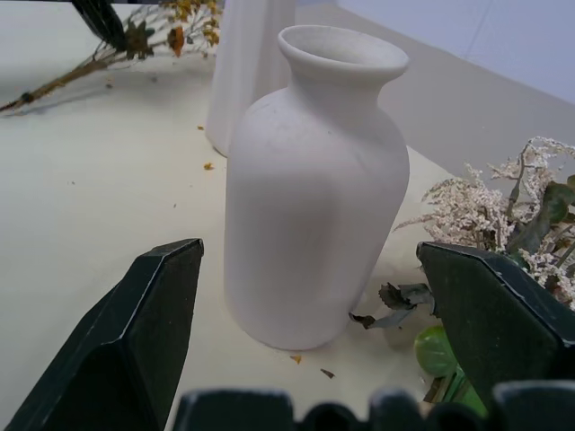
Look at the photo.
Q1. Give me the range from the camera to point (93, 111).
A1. 33.7 cm

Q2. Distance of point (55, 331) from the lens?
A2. 17.0 cm

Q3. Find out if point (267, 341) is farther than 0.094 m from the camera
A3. yes

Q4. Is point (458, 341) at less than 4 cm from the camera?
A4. no

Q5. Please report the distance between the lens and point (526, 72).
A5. 60.5 cm

